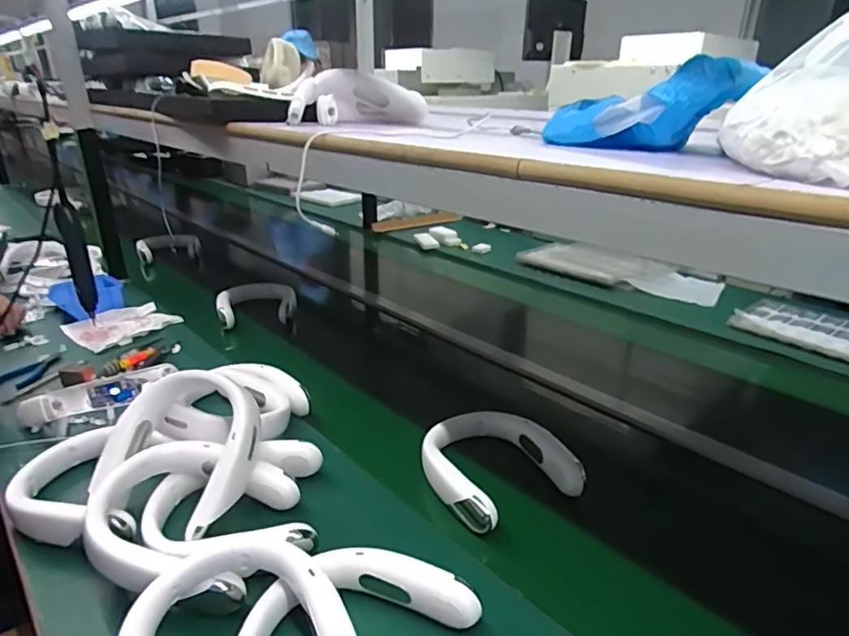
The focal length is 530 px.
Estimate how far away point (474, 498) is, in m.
0.777
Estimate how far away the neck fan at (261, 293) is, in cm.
130.4
